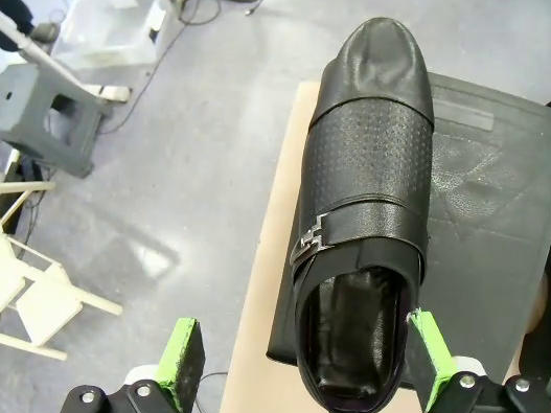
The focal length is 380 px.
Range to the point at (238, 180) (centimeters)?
Close to 135.7 cm.

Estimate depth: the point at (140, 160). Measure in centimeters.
Around 145.1 cm.

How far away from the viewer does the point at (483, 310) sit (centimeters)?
Roughly 26.2 cm from the viewpoint.

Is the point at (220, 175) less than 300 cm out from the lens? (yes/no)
Yes.

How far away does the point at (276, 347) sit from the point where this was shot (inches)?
It's 11.8 in away.

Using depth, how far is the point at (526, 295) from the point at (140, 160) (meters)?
About 1.435 m, straight-line.

